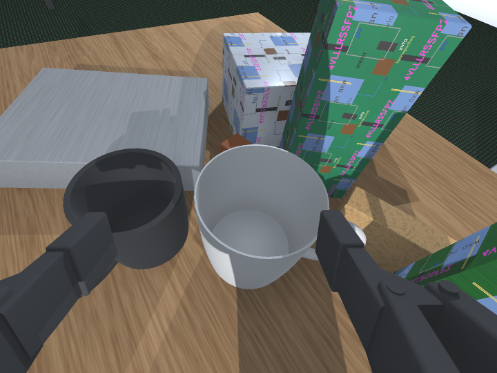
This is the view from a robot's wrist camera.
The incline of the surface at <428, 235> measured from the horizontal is 0 degrees.
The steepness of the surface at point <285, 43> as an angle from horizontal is 0 degrees.
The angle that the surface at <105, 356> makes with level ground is 0 degrees.
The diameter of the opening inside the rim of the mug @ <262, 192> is 8.7 cm.
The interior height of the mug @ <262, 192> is 9.0 cm.
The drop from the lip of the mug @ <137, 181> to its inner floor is 7.1 cm.
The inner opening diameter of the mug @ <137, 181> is 7.2 cm.
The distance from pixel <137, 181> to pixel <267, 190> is 12.4 cm.
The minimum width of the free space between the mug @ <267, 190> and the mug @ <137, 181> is 1.5 cm.
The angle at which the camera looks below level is 54 degrees.
